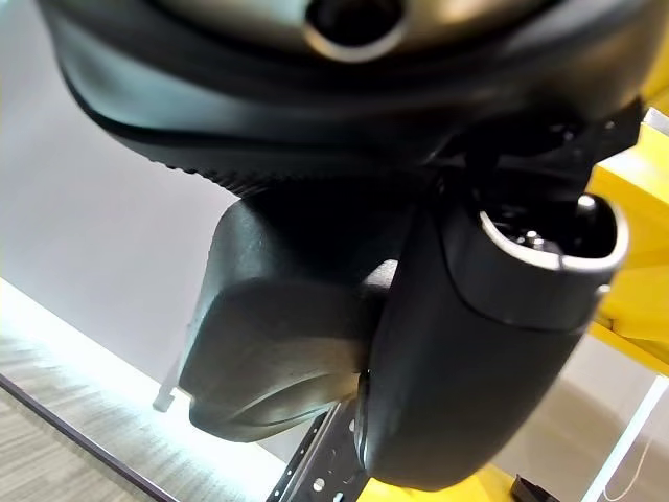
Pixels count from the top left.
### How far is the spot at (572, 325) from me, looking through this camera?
60 millimetres

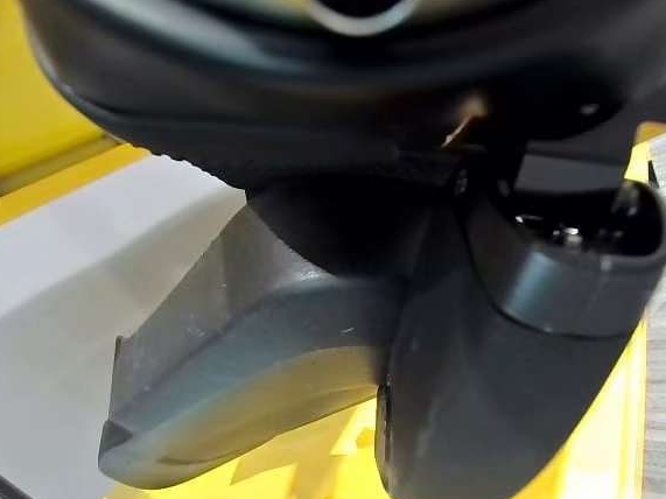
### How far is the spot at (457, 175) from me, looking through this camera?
70 millimetres

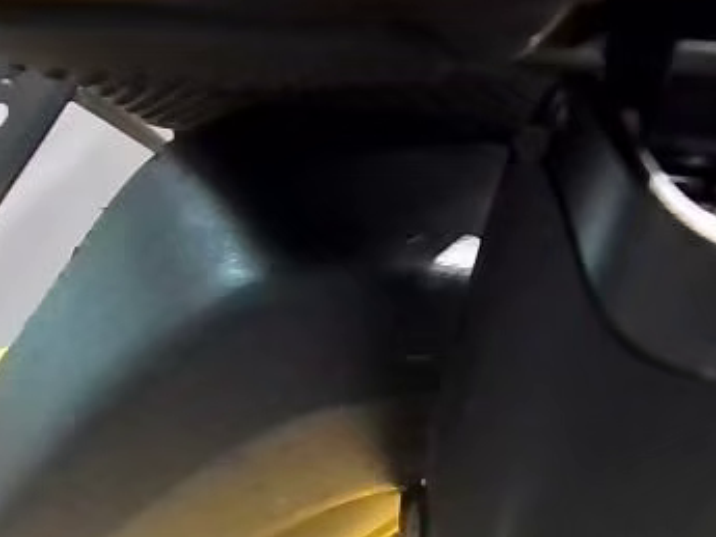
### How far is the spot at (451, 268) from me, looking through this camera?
78 millimetres

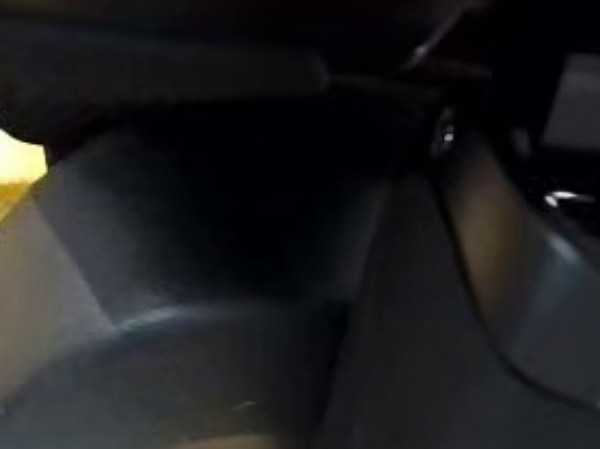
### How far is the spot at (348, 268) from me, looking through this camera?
89 millimetres

